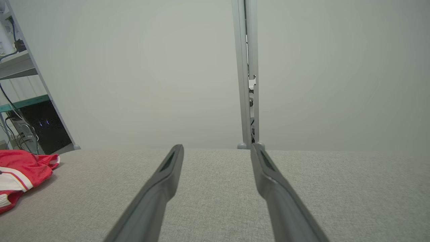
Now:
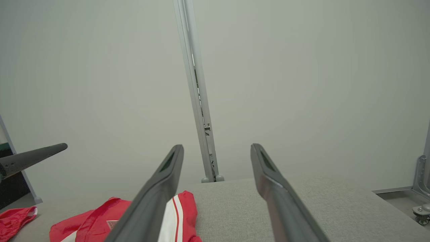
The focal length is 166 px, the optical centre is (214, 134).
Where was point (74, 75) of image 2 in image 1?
[100, 10]
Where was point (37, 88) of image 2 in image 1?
[65, 29]
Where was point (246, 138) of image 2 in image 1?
[303, 101]
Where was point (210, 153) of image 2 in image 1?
[252, 119]
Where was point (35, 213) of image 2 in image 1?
[57, 161]
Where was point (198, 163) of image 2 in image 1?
[236, 127]
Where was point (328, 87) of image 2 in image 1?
out of view
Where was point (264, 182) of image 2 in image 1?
on the gripper
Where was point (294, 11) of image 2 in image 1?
out of view
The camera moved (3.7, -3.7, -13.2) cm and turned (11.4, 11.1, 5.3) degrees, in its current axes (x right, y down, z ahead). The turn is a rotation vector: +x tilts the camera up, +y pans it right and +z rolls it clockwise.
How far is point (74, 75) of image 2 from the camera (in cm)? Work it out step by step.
Same point in image 1: (100, 10)
Lens distortion: too large to triangulate
Estimated depth: about 70.1 cm
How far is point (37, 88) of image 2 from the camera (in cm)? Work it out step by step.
Same point in image 1: (65, 29)
Lens distortion: too large to triangulate
Estimated depth: about 72.1 cm
